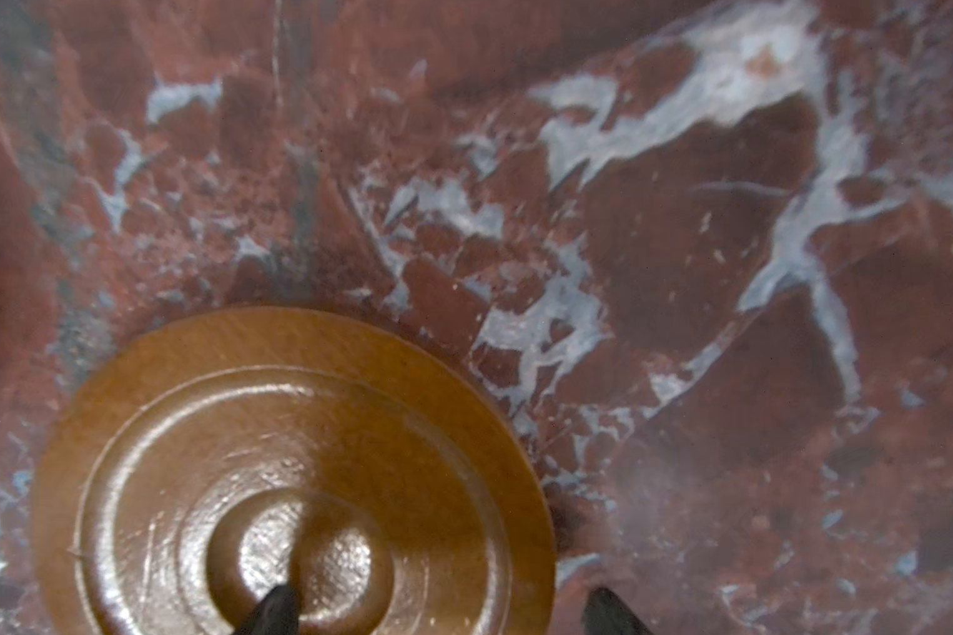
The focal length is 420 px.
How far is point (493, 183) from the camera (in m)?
0.08
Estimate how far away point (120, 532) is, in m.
0.09
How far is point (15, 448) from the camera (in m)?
0.09
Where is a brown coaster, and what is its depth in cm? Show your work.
Position in the image: (273, 449)
Opposite edges: (32, 501), (552, 541)
Apparent span = sqrt((552 - 32)^2 + (541 - 501)^2) = 522 px
Physical span: about 10.6 cm
Distance from the camera = focal length * physical span / apparent span = 420 * 10.6 / 522 = 8.5 cm
